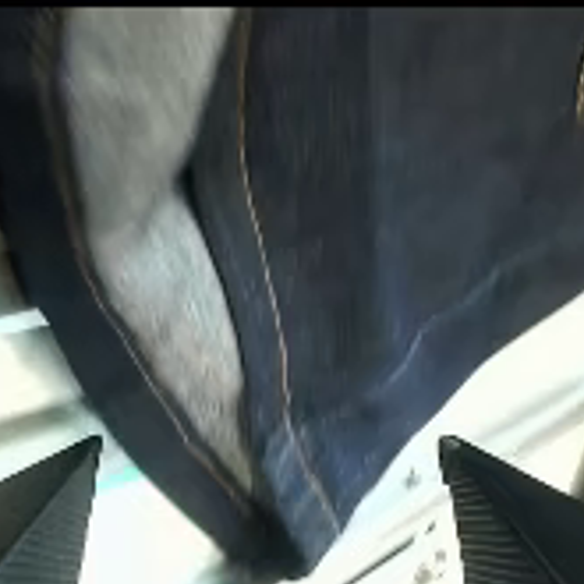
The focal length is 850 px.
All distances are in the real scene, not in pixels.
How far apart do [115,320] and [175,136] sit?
0.145 feet

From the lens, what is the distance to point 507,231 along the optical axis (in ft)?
1.01

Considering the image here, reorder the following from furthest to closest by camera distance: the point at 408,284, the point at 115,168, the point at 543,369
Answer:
the point at 543,369
the point at 408,284
the point at 115,168

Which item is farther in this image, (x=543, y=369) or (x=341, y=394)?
(x=543, y=369)

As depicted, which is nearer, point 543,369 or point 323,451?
point 323,451

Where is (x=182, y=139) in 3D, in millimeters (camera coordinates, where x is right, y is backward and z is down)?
(-24, -187, -33)

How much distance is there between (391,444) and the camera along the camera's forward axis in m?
0.31

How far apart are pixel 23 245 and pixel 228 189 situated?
0.05 meters

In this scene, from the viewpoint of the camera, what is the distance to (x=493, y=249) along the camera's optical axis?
30.5 cm

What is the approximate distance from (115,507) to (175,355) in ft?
0.16

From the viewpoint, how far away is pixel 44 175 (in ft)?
0.55

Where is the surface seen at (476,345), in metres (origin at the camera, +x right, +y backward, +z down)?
(0.071, -0.329, 0.021)

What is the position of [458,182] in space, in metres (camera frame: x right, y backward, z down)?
(0.052, -0.271, -0.035)

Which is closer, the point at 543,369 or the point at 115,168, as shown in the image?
the point at 115,168

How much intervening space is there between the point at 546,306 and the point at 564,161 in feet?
0.23

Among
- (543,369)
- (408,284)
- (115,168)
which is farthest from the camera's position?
(543,369)

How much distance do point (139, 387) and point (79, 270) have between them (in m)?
0.04

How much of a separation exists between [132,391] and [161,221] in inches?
1.77

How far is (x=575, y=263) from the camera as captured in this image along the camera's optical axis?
36.1cm

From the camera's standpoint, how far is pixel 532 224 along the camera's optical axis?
1.042 ft

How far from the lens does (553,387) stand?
0.41 metres

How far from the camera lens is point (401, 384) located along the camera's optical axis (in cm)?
29.9

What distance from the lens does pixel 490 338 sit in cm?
33.5
